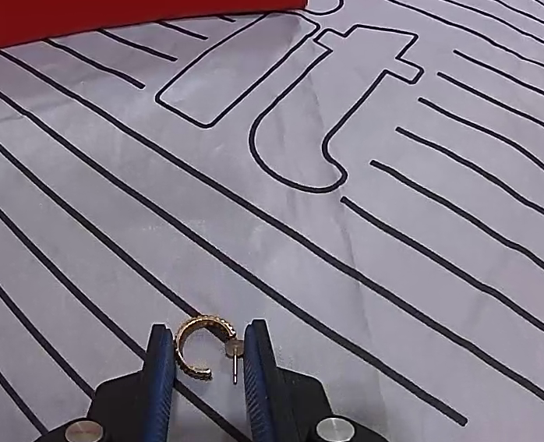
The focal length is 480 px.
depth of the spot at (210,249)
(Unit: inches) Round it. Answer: 6 inches
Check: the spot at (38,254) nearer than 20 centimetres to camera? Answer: yes
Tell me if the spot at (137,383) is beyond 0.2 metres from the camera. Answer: no
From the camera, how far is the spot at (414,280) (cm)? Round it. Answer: 14 centimetres
